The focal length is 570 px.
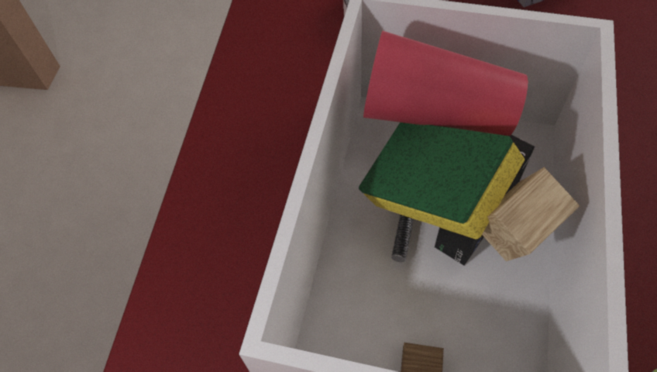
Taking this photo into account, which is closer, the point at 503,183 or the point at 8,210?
the point at 503,183

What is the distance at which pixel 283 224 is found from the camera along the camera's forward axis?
0.35 metres

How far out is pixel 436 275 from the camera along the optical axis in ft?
1.48

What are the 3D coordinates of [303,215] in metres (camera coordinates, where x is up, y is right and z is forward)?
(-0.019, -0.016, 0.369)

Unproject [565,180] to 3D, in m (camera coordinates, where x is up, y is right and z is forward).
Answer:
(0.005, 0.187, 0.450)

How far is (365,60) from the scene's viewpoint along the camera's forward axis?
1.678 ft

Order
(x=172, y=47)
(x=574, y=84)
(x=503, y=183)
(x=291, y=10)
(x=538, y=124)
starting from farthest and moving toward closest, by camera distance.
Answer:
(x=172, y=47), (x=291, y=10), (x=538, y=124), (x=574, y=84), (x=503, y=183)

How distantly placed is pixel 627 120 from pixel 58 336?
3.867ft

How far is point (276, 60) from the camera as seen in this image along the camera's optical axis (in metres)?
0.59

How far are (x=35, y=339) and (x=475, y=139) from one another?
1178 millimetres

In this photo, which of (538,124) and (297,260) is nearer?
(297,260)

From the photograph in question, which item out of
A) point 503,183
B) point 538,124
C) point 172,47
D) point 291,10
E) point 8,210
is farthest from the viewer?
point 172,47

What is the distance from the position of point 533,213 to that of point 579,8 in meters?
0.35

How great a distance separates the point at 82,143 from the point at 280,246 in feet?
4.39

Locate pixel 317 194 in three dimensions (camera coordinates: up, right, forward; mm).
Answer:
(-6, -8, 407)

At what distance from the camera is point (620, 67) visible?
1.848ft

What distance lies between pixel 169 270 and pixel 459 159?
0.25 m

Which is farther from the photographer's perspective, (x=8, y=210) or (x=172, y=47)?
(x=172, y=47)

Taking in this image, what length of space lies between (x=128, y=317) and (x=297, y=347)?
0.14 metres

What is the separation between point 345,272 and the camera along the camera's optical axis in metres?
0.46

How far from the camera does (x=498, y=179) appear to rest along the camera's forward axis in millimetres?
370

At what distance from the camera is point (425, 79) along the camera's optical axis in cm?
39.9

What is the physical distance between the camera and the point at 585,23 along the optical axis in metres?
0.43
